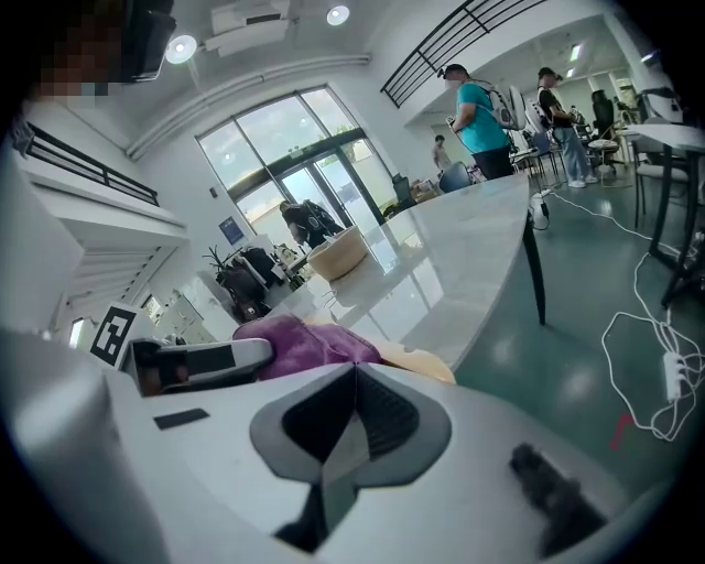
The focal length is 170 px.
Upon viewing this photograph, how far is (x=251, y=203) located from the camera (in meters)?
2.720

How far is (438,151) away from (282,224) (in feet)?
12.381

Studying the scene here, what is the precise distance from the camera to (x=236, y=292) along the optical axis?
1.958m

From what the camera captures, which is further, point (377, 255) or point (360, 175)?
point (360, 175)

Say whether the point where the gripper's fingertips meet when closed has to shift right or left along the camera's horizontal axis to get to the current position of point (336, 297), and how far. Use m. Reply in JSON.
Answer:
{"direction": "left", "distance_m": 0.035}

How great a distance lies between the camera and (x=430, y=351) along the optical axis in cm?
12.5

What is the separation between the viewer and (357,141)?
3349 millimetres

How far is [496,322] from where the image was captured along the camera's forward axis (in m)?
0.112

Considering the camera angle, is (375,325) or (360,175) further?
(360,175)

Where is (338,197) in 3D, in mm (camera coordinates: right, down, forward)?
(-375, -1781, 3361)

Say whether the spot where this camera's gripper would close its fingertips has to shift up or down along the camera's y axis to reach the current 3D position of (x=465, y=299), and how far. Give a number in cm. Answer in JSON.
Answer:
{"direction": "up", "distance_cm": 3.4}

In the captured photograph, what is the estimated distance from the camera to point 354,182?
3448 millimetres

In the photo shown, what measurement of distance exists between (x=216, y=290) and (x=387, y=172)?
4443 mm

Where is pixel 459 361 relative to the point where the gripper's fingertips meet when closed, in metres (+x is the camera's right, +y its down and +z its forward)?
(0.085, 0.009, 0.000)

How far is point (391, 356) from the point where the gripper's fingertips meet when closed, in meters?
0.055

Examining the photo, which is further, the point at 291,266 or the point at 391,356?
the point at 291,266

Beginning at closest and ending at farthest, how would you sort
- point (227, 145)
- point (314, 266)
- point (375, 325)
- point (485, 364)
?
point (485, 364)
point (375, 325)
point (314, 266)
point (227, 145)

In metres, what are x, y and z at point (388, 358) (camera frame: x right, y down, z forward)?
(0.029, 0.072, 0.142)

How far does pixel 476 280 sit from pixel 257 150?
163.85 inches

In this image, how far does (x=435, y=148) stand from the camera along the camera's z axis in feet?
9.849

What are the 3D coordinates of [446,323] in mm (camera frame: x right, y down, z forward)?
(85, 41, 142)

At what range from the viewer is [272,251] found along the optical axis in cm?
264.2

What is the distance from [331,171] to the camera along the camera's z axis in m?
3.238

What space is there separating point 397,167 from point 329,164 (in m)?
1.561

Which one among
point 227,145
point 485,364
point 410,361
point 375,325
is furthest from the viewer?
point 227,145

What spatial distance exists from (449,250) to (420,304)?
4.95 inches

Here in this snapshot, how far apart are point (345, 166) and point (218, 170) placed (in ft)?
8.725
